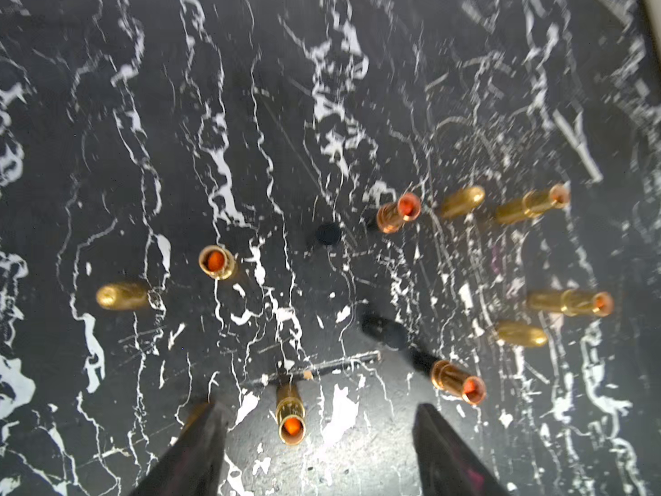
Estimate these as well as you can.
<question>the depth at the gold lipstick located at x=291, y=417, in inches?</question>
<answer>About 7.3 in.</answer>
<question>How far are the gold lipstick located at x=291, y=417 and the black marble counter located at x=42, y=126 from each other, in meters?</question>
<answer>It's about 0.270 m.</answer>
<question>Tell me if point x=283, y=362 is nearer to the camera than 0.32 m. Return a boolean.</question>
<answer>True</answer>
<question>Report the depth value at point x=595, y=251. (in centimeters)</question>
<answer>Roughly 29.9 cm from the viewpoint.</answer>
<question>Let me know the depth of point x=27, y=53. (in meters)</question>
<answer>0.227 m from the camera.</answer>
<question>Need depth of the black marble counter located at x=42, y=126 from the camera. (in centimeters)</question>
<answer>22.3 cm or so.</answer>
